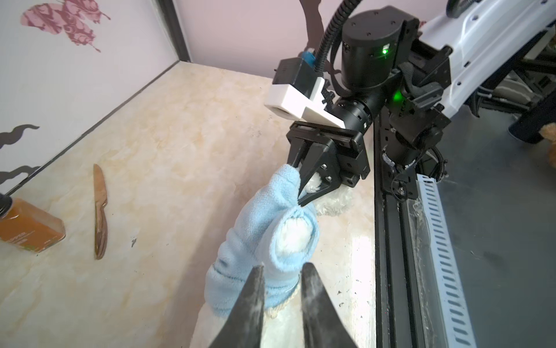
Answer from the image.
What distance along the pointing axis separates the jaws from the blue fabric @ (248,249), in millimetres? A rough figure will do. Reply in plain English. Estimated 66 millimetres.
In the left-right direction, how far is the blue fabric @ (248,249) from the fingers, in millimetres? A rough figure will do. Reply in plain English. 29 millimetres to the left, approximately.
